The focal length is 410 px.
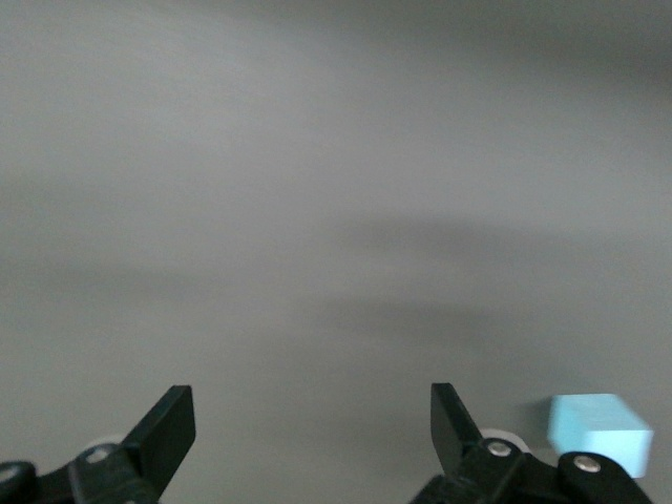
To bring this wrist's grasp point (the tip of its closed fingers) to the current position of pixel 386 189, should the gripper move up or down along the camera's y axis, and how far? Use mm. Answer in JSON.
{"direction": "up", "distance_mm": 126}

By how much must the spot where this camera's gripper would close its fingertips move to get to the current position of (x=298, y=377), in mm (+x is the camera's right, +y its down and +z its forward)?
(-34, 70, 280)

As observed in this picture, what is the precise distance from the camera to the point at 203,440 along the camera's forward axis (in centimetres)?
46.6

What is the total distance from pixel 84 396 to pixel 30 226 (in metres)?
0.195

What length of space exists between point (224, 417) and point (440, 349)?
0.832ft

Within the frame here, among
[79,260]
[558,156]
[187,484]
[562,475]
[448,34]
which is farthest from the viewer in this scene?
[187,484]

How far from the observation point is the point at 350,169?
385 millimetres

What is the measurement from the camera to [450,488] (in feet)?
0.277

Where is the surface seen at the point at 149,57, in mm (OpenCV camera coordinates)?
(-169, -178, 359)

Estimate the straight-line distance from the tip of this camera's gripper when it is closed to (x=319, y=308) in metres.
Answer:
0.259

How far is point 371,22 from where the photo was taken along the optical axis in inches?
13.83

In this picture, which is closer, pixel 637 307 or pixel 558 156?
pixel 558 156

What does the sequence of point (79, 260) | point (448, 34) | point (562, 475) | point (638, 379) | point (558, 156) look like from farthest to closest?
point (638, 379) → point (79, 260) → point (558, 156) → point (448, 34) → point (562, 475)

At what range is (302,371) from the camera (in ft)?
1.450

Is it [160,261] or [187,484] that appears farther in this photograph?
[187,484]

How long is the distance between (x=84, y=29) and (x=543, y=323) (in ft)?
1.705

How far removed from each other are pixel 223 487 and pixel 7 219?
0.375 meters

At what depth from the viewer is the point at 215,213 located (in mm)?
396

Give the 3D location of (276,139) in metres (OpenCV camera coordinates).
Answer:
(-0.058, -0.109, 0.378)

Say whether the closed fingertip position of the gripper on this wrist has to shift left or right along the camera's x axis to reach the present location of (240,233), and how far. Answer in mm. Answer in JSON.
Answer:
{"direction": "left", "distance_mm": 87}

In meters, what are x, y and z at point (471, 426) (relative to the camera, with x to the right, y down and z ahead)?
(0.039, 0.050, 0.118)

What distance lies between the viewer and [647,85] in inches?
14.36

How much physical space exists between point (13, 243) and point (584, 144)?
0.565m

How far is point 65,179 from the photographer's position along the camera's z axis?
1.272 ft

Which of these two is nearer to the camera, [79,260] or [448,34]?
[448,34]

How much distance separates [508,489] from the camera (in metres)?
0.092

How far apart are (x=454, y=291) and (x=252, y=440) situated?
0.284m
